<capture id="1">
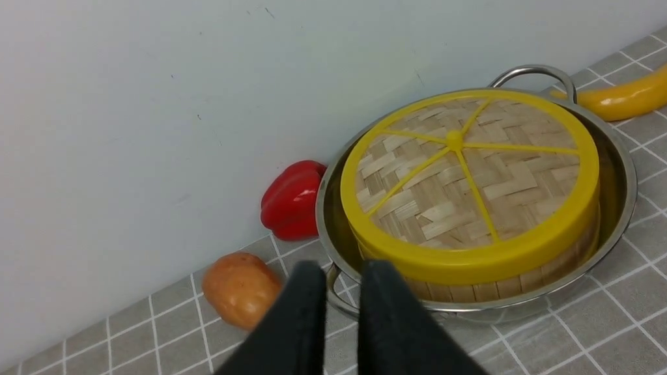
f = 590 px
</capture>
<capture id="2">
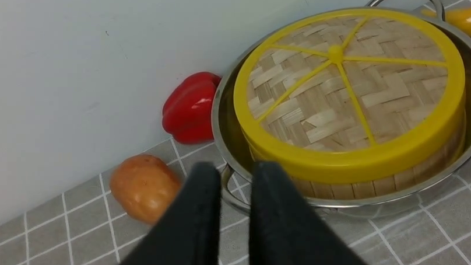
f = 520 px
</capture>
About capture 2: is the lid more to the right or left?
Right.
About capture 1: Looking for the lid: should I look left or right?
Right.
